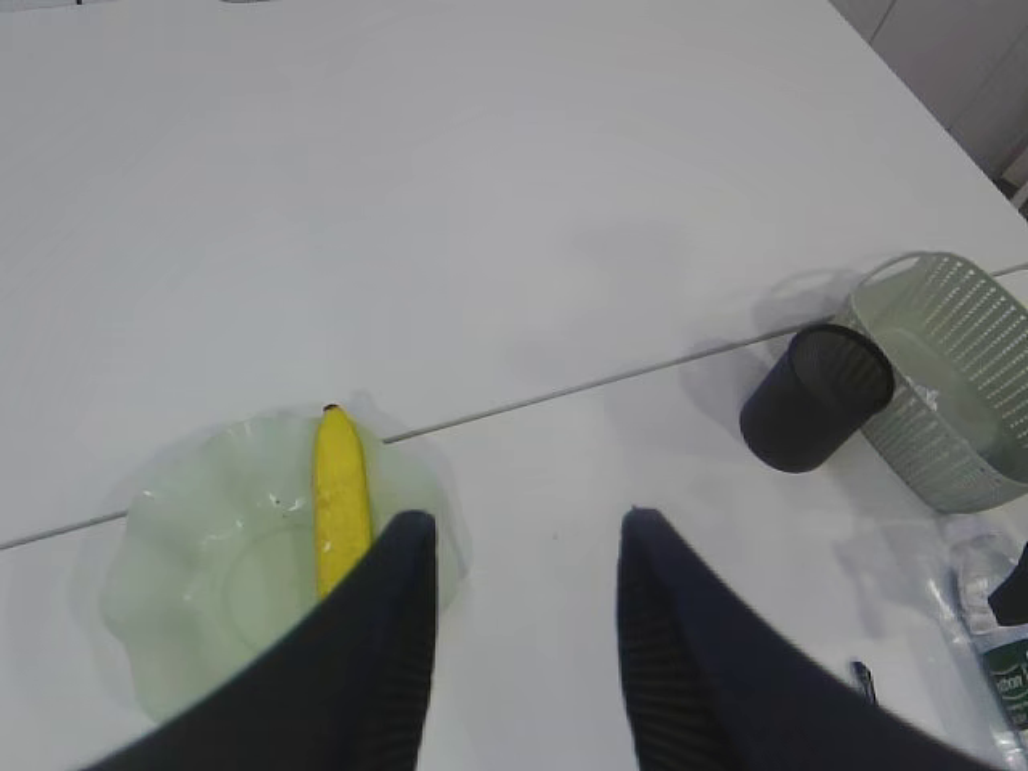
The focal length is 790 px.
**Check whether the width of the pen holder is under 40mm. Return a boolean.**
false

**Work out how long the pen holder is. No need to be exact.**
Roughly 130mm.

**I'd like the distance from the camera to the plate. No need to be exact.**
It's 533mm away.

